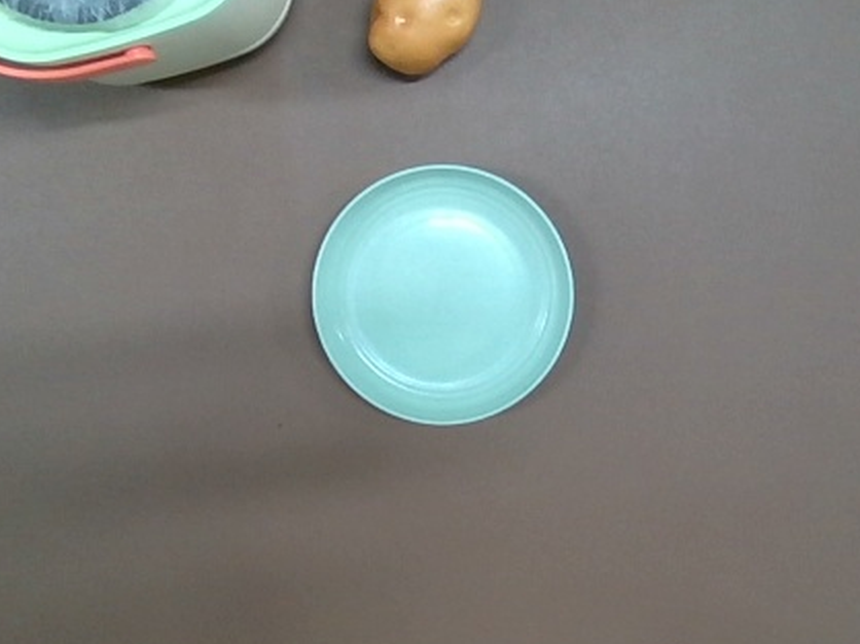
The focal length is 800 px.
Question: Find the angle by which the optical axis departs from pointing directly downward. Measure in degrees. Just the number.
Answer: 10

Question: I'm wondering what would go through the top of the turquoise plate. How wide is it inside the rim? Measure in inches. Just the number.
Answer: 7.2

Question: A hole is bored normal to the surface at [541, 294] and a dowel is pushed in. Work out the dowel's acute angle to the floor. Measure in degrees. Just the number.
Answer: 76

